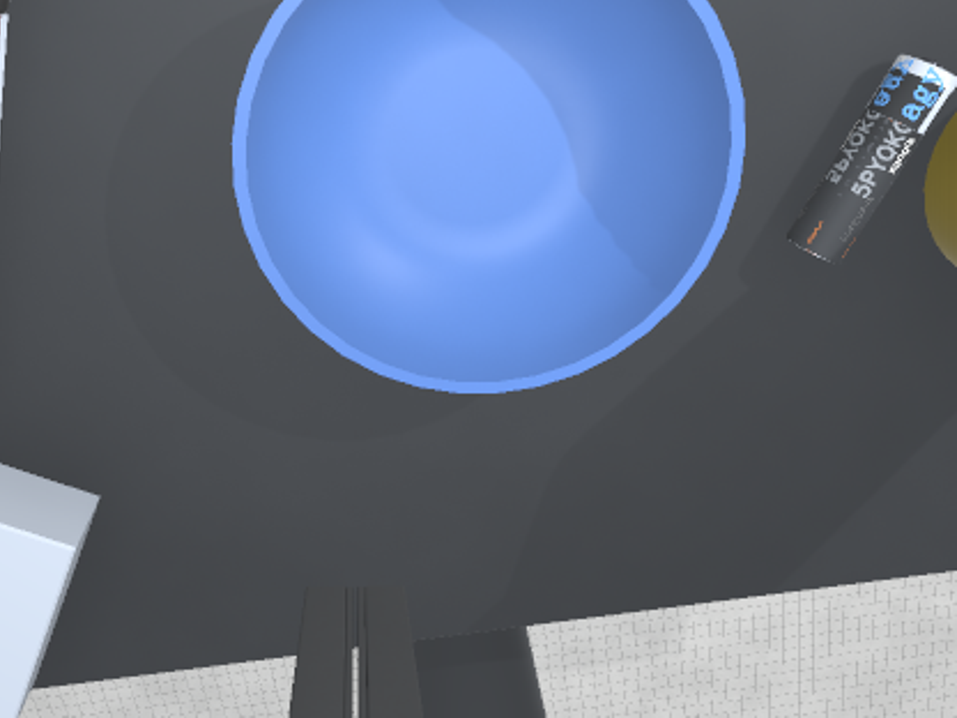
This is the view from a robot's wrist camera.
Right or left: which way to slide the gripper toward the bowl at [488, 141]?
From what I can see, right.

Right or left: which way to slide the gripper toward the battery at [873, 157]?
From what I can see, right.

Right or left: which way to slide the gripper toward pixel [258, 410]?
From what I can see, left.

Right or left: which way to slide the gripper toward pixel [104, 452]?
From what I can see, left.

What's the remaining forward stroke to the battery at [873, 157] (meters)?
Roughly 0.104 meters.

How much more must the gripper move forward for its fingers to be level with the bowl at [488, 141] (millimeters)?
Close to 115 millimeters.

